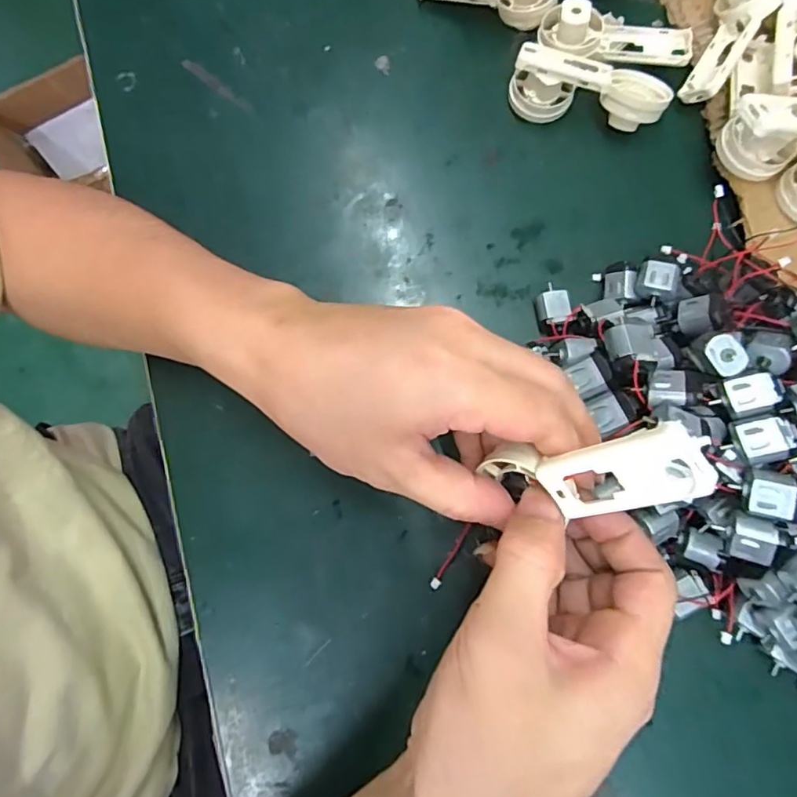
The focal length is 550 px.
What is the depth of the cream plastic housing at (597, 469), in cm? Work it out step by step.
Opposite edges: (479, 473), (709, 439)
Actual size ≈ 8.3 cm
Size in the image = √((709 - 479)² + (473 - 439)²) = 232 px
Depth = focal length · actual size / size in the image = 550 · 8.3 / 232 = 19.7 cm
